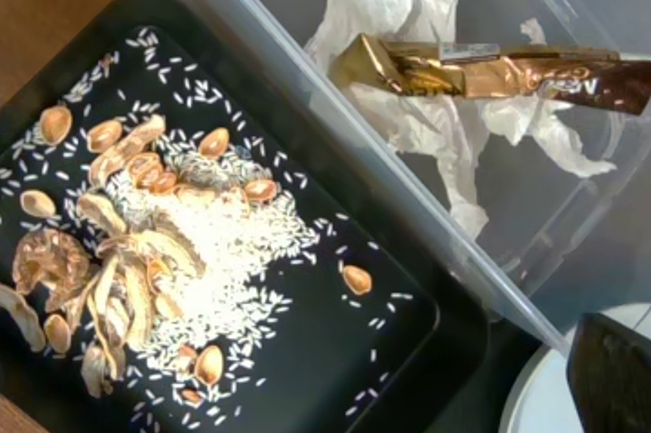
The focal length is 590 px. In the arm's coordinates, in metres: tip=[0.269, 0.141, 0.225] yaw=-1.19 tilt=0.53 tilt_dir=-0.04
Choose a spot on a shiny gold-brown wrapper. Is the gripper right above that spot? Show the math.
Shiny gold-brown wrapper: pixel (580, 75)
Spot straight below the gripper: (188, 211)
Error right in the image ≈ 0.191 m
Error up in the image ≈ 0.072 m
Image right, in the arm's axes = (cos(yaw), sin(yaw)) = (cos(-1.19), sin(-1.19)) = (0.372, -0.928)
Image up, in the arm's axes = (-sin(yaw), cos(yaw)) = (0.928, 0.372)
Move = error right × image right + error up × image up = 0.191 × (0.372, -0.928) + 0.072 × (0.928, 0.372) = (0.138, -0.150) m
Target = tip + move = (0.269, 0.141) + (0.138, -0.150) = (0.407, -0.009) m
Length of the move = √(0.138² + (-0.150)²) = 0.204 m
Lined up (within 0.02 m)? 0.204 ≥ 0.02, so no
